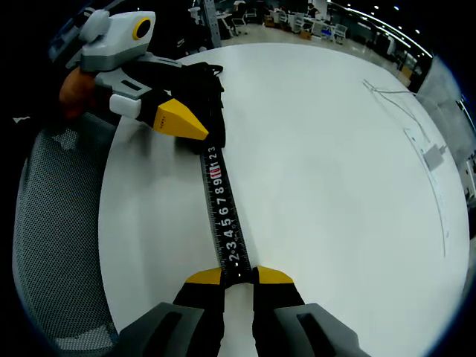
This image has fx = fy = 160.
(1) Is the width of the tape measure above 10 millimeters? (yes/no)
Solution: yes
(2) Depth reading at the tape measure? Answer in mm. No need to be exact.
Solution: 113 millimeters
